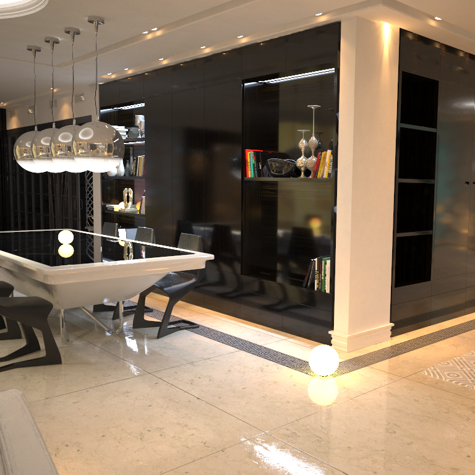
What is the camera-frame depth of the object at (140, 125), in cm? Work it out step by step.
Edges: (139, 114), (139, 137)
Physical size parallel to the image plane ≈ 29.2 cm
Size in pixels = 137 - 114 = 23 px
Focal length ≈ 550 px
Distance = focal length × physical size / size in pixels = 550 × 29.2 / 23 = 698.3 cm
